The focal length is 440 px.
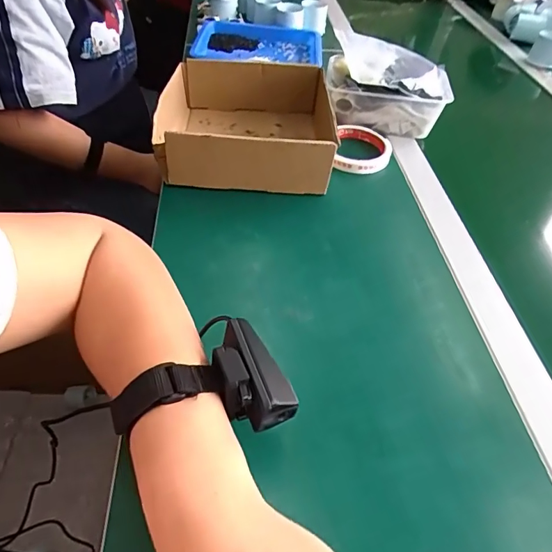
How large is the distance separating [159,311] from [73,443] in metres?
0.755

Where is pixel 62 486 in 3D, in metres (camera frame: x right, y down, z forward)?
(-0.428, 0.419, 0.906)

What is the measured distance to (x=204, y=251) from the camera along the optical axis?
0.430m

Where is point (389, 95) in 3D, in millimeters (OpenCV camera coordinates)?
(149, -238, 559)

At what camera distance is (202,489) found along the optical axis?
0.745 ft

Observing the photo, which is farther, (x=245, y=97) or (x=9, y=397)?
(x=9, y=397)

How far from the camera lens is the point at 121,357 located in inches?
12.73

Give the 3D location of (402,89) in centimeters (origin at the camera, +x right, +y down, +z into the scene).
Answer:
(16.4, -24.2, 55.1)

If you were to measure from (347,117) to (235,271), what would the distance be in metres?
0.306

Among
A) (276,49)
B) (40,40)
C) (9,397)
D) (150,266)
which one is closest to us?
(150,266)

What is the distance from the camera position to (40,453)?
994 millimetres

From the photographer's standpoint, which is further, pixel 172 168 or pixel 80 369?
pixel 80 369

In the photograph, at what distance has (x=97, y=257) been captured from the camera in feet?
1.063

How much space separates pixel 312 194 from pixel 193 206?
0.139 metres

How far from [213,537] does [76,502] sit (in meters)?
0.844

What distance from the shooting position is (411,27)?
1214mm

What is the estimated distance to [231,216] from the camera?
0.475 m

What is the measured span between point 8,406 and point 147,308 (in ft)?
2.933

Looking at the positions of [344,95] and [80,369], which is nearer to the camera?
[344,95]

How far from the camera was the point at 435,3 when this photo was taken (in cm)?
111.6

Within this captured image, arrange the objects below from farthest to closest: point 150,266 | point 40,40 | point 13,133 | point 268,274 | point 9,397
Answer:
point 9,397 > point 13,133 > point 40,40 > point 268,274 > point 150,266

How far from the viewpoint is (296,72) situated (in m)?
0.569

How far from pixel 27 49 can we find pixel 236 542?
2.015ft
